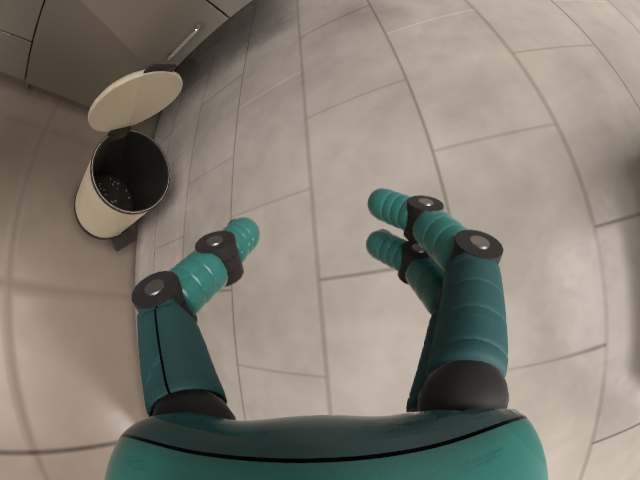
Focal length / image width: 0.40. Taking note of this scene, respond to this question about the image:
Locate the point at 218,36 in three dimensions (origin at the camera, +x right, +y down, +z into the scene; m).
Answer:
(-0.453, -0.909, 0.841)

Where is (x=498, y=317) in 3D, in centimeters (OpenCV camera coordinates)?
(4.0, 1.8, 4.7)

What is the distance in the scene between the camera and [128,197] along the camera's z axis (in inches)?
30.95

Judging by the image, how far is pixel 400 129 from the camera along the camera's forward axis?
13.84 inches

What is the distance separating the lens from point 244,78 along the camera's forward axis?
60.9 cm

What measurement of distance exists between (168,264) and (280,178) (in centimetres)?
43.7

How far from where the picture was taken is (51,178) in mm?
523

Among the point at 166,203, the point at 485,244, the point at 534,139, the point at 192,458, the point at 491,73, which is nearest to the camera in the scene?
the point at 192,458

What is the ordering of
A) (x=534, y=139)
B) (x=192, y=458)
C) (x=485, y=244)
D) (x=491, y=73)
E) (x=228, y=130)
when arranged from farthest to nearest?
1. (x=228, y=130)
2. (x=491, y=73)
3. (x=534, y=139)
4. (x=485, y=244)
5. (x=192, y=458)

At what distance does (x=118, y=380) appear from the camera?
2.028ft

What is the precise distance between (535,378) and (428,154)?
0.33m

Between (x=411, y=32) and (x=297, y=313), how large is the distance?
0.56m

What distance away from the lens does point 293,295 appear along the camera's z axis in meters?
0.40

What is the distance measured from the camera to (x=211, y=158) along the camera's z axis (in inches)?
23.74

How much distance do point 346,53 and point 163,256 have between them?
2.331 feet

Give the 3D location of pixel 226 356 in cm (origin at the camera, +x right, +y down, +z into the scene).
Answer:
(-19.0, 23.6, 46.5)

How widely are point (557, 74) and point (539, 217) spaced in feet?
0.82

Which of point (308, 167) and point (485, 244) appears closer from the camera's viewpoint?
point (485, 244)

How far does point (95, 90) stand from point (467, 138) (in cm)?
107.5

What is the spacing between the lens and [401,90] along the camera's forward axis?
1.177ft

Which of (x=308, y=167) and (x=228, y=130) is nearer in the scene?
(x=308, y=167)

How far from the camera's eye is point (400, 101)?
357mm
